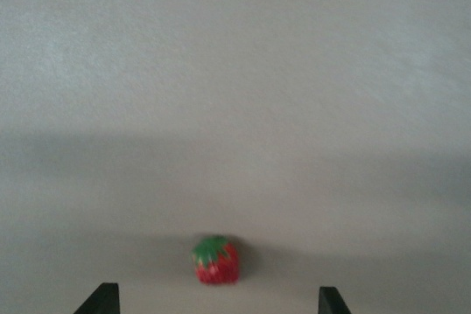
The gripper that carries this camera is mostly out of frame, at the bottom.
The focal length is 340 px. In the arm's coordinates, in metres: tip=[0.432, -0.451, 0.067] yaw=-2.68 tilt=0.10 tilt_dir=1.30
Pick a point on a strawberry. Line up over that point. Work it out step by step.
Strawberry: at (215, 255)
Spot straight below the gripper: (230, 260)
Gap right in the image ≈ -0.009 m
Gap up in the image ≈ 0.003 m
Image right, in the arm's axes = (cos(yaw), sin(yaw)) = (cos(-2.68), sin(-2.68)) = (-0.895, -0.445)
Image up, in the arm's axes = (-sin(yaw), cos(yaw)) = (0.445, -0.895)
Move = gap right × image right + gap up × image up = -0.009 × (-0.895, -0.445) + 0.003 × (0.445, -0.895) = (0.009, 0.001) m
New position = tip + move = (0.432, -0.451) + (0.009, 0.001) = (0.441, -0.450) m
Distance to move = √(0.009² + 0.001²) = 0.009 m
Lined up before moving (within 0.02 m)? 0.009 < 0.02, so yes
